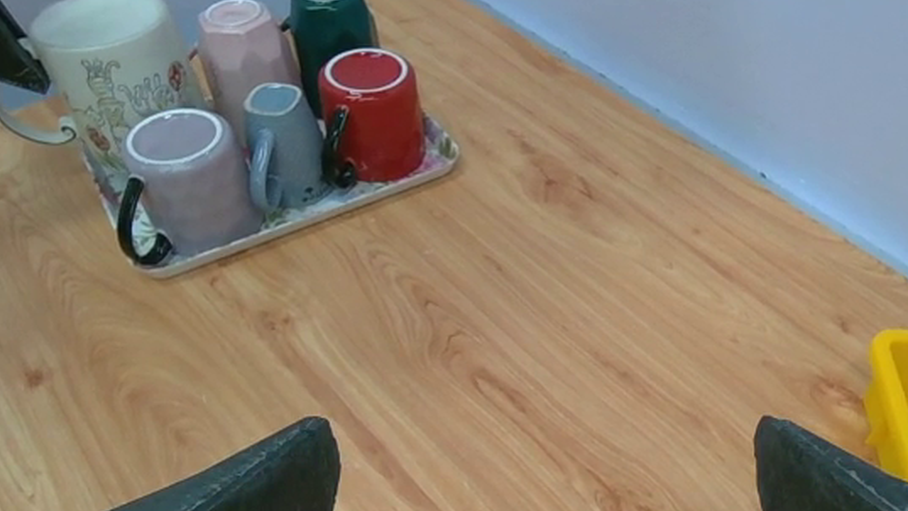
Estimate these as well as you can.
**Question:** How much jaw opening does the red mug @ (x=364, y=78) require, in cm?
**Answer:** 8.6 centimetres

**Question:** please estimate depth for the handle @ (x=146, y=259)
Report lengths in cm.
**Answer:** 57.0 centimetres

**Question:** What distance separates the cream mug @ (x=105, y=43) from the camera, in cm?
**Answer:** 53.8 centimetres

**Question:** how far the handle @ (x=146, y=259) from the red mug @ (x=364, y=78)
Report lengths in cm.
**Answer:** 23.1 centimetres

